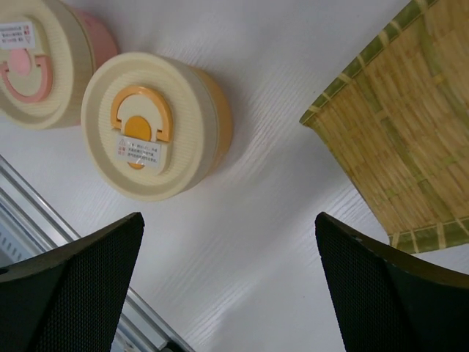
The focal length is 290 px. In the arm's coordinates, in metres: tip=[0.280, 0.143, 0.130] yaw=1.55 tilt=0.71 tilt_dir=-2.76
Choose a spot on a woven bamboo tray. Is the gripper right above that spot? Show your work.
Woven bamboo tray: pixel (396, 131)
Where the gripper would land: (271, 172)
Gap right in the image ≈ 0.093 m
Gap up in the image ≈ 0.042 m
Image right, in the arm's axes = (cos(yaw), sin(yaw)) = (cos(1.55), sin(1.55)) = (0.021, 1.000)
Image up, in the arm's axes = (-sin(yaw), cos(yaw)) = (-1.000, 0.021)
Move = gap right · image right + gap up · image up = 0.093 · (0.021, 1.000) + 0.042 · (-1.000, 0.021) = (-0.040, 0.094) m
Target = tip + move = (0.280, 0.143) + (-0.040, 0.094) = (0.240, 0.237) m
Length of the move = √((-0.040)² + 0.094²) = 0.102 m
Lined up (within 0.02 m)? 0.102 ≥ 0.02, so no
